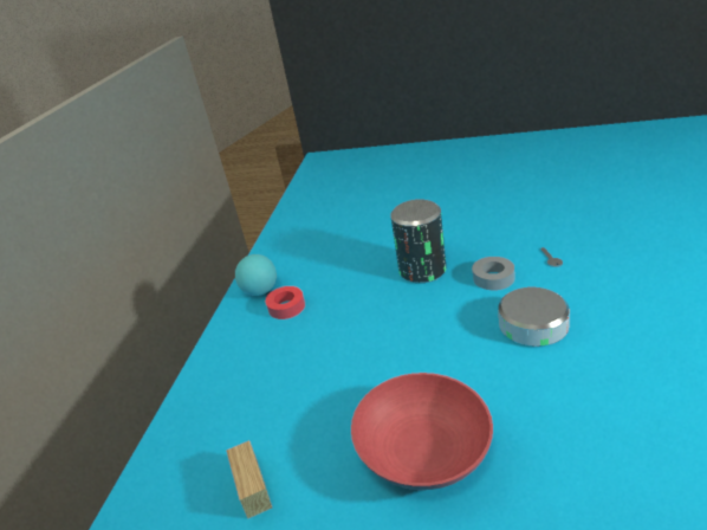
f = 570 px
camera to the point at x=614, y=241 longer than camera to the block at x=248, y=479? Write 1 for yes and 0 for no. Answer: 1
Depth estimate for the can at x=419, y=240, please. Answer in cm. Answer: 82.8
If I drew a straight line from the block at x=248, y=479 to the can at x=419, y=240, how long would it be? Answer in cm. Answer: 40.5
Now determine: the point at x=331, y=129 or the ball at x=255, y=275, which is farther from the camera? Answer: point at x=331, y=129
